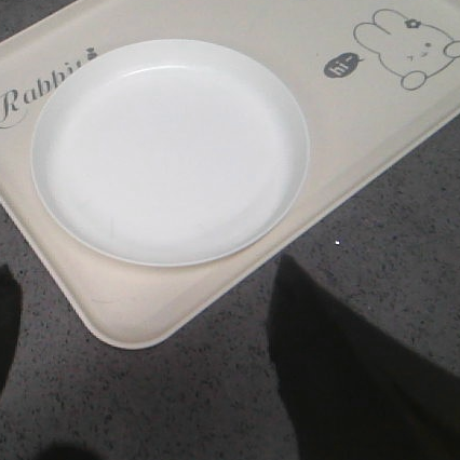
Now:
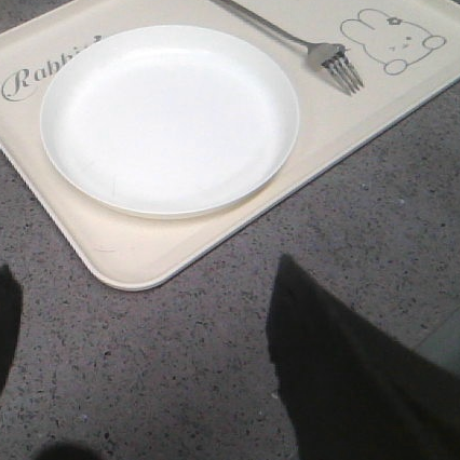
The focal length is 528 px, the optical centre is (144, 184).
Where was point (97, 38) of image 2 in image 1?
[90, 52]
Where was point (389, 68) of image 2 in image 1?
[406, 82]
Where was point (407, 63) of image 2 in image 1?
[426, 75]
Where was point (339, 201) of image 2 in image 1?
[352, 240]
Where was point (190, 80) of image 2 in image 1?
[191, 100]
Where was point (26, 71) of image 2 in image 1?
[15, 93]
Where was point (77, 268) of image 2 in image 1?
[75, 321]
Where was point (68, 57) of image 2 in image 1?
[60, 76]
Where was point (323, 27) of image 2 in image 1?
[333, 33]
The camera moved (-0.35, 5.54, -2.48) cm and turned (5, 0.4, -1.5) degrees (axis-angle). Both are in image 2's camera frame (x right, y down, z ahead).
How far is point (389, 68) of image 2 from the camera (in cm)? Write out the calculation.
Same point in image 1: (406, 82)
Lens distortion: small
Without the rotation = (406, 82) rotated by (-5, -0.4, 1.5) degrees = (400, 136)
Shift in y = 136 − 68 = 68 px
Pixels from centre = 136 − 184 = -48 px
Depth = (focal length × move down − pixels from centre × move ahead) ÷ shift = (528 × 5.54 − (-48) × (-2.48)) ÷ 68 = (2925.12 − 119.04) ÷ 68 = 2806.08 ÷ 68 = 41.3 cm
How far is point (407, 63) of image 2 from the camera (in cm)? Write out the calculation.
Same point in image 1: (426, 75)
Lens distortion: small
Without the rotation = (426, 75) rotated by (-5, -0.4, 1.5) degrees = (420, 130)
Shift in y = 130 − 63 = 67 px
Pixels from centre = 130 − 184 = -54 px
Depth = (focal length × move down − pixels from centre × move ahead) ÷ shift = (528 × 5.54 − (-54) × (-2.48)) ÷ 67 = (2925.12 − 133.92) ÷ 67 = 2791.2 ÷ 67 = 41.7 cm
